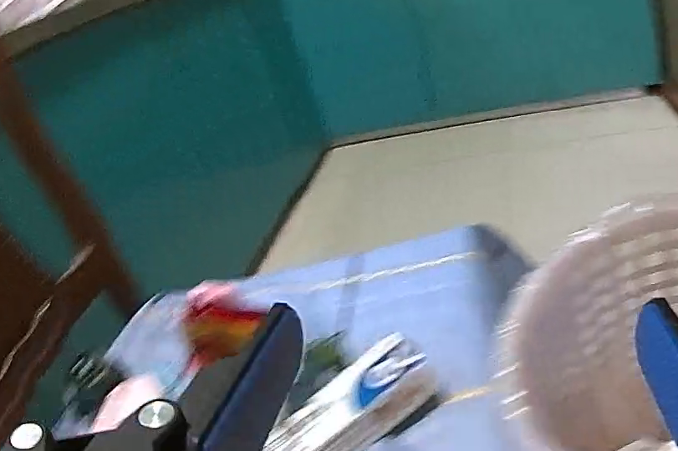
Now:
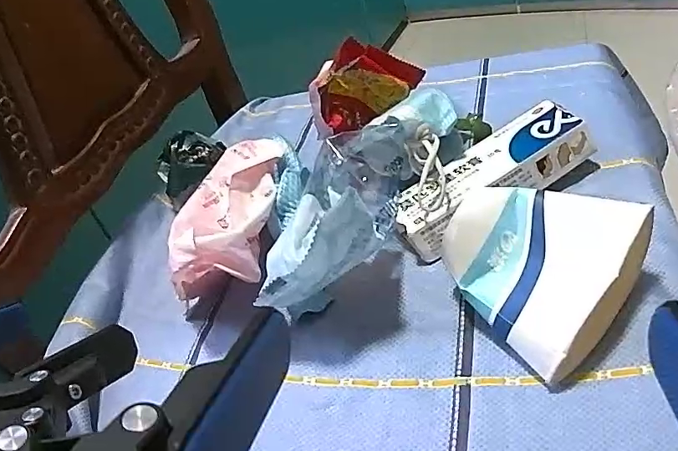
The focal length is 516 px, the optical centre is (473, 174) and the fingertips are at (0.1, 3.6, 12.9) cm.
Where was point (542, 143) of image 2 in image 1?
[380, 389]
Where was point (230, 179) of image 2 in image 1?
[113, 425]
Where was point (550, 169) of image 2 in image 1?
[392, 413]
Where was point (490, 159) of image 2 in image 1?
[338, 404]
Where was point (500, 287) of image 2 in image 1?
out of view
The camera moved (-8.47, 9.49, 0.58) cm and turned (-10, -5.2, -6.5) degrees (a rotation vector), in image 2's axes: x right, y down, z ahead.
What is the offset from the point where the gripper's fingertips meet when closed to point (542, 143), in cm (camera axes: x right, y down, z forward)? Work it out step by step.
Match in image 1: (380, 389)
Lens distortion: too large to triangulate
Depth ≈ 32.2 cm
Right of the camera = (x - centre x) × depth / focal length = (542 - 473) × 32.2 / 516 = 4.3 cm
Down from the camera = (y - centre y) × depth / focal length = (143 - 174) × 32.2 / 516 = -1.9 cm
From the fingertips = (right, down, depth) - fingertips = (4.3, -1.9, 32.2) - (0.1, 3.6, 12.9) = (4.2, -5.5, 19.3) cm
If I closed now, would that point be between the fingertips? no
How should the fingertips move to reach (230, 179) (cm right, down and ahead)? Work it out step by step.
Match in image 1: (113, 425)
Lens distortion: too large to triangulate
Depth ≈ 30.6 cm
Right of the camera ≈ -15.6 cm
Down from the camera ≈ 0.3 cm
From the fingertips = (right, down, depth) - fingertips = (-15.6, 0.3, 30.6) - (0.1, 3.6, 12.9) = (-15.7, -3.3, 17.7) cm
If I closed now, would that point be between the fingertips? no
